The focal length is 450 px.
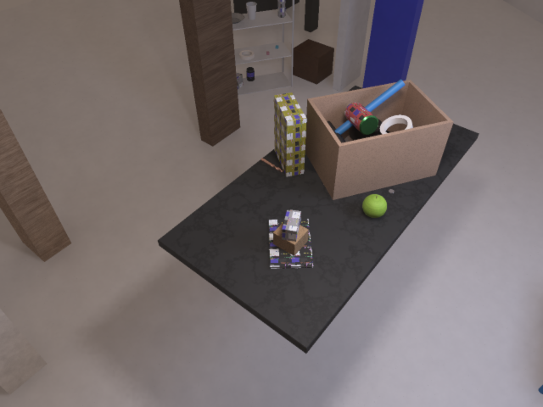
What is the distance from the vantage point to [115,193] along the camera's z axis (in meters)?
2.715

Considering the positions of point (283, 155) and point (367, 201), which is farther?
point (283, 155)

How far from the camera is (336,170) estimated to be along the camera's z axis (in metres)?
1.350

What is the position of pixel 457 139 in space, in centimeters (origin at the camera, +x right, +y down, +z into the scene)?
(69.5, -23.9, 165.3)

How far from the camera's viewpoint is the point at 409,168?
144.8 cm

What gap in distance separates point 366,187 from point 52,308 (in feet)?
5.380

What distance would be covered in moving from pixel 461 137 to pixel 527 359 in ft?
3.491

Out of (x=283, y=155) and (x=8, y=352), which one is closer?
(x=283, y=155)

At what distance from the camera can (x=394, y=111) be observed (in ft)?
5.235

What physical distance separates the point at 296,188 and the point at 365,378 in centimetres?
95.8

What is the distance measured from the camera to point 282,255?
127.6 cm

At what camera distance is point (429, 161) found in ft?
4.777

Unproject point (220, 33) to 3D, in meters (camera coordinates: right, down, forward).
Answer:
(-0.294, -0.981, 2.584)

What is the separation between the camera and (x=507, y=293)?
7.164 ft

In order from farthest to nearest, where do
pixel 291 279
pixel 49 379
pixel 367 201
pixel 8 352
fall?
pixel 49 379
pixel 8 352
pixel 367 201
pixel 291 279

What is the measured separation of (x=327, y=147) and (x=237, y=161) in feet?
5.178

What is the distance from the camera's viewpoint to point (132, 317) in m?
2.129

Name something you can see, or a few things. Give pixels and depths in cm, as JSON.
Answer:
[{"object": "box", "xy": [291, 225], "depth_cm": 122.7}, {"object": "can", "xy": [361, 118], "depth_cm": 138.7}]
